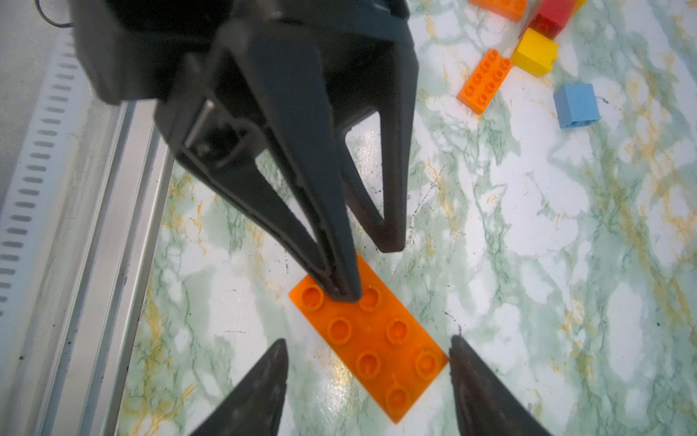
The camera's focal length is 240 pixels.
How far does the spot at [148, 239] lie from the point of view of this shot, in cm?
22.1cm.

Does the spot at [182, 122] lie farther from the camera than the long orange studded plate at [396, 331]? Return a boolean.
False

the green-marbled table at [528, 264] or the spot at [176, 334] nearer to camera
The spot at [176, 334].

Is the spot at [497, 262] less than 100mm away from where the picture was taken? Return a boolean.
False

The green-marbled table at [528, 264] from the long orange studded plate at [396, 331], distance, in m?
0.215m.

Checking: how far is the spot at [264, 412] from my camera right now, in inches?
3.1in.

